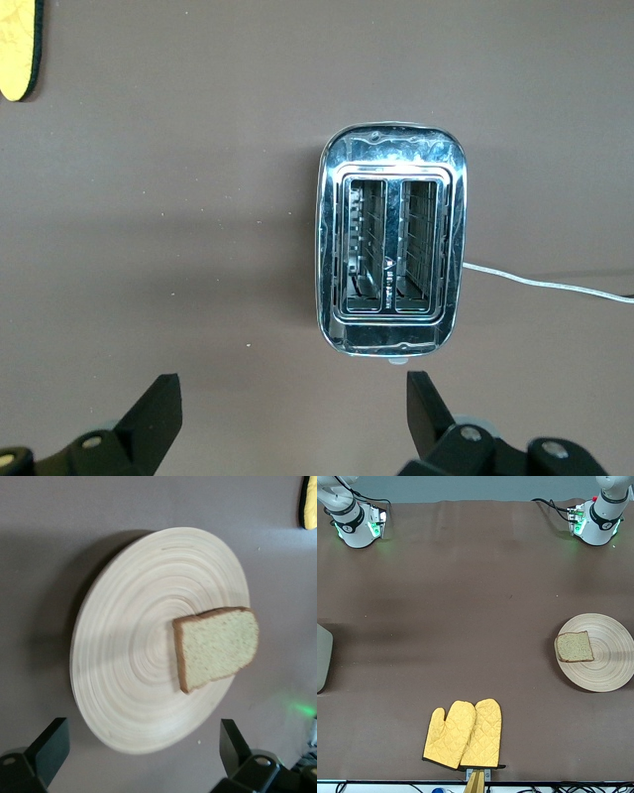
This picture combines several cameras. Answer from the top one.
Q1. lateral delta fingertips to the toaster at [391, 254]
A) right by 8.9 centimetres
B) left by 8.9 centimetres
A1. A

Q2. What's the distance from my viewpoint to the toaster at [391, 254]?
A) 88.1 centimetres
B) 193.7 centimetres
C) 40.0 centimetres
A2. C

